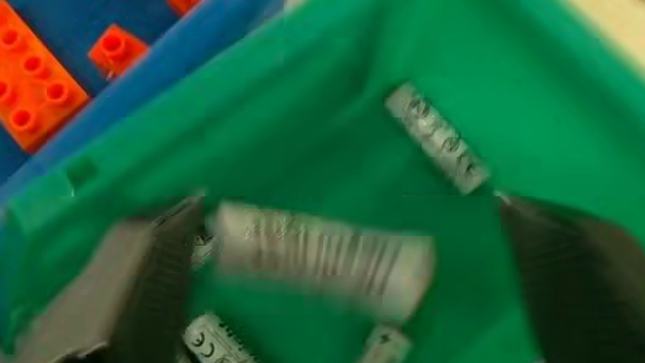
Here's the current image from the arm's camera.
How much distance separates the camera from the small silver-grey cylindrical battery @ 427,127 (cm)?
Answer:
19.5 cm
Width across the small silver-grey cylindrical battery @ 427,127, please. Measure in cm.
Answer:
1.4 cm
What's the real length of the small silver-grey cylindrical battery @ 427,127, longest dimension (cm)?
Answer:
5.0 cm
